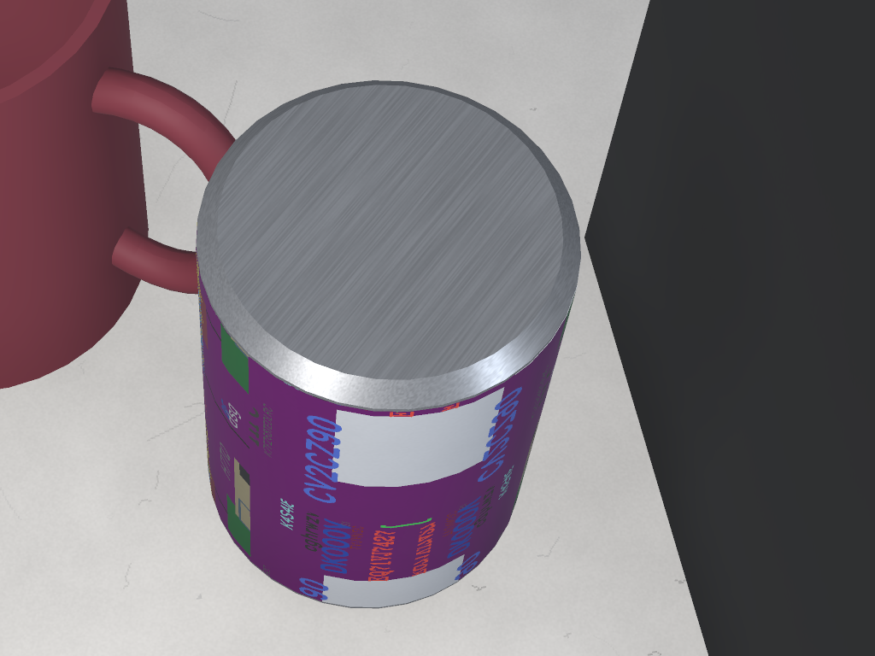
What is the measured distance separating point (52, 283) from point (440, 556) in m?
0.107

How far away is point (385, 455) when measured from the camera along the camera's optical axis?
37.5 cm

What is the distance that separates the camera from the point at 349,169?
378 millimetres

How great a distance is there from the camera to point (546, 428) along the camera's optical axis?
1.565ft

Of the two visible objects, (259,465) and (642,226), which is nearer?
(259,465)

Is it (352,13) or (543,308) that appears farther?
(352,13)

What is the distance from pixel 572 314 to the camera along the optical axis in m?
0.493

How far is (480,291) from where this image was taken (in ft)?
1.203

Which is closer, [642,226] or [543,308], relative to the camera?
[543,308]

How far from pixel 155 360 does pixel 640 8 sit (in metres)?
0.171

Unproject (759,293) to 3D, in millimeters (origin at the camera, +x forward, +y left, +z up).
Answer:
(380, -63, 7)

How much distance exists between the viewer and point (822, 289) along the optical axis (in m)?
0.347

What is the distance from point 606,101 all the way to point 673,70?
0.379 ft

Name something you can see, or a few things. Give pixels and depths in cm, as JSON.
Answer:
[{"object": "mug", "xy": [81, 179], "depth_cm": 41.9}]

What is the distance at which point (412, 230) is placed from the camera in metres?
0.372

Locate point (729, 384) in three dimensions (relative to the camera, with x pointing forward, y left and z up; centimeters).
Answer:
(40.7, -6.1, -1.2)

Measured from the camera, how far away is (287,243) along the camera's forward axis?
1.208 feet

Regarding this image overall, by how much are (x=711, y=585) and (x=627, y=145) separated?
10.3cm
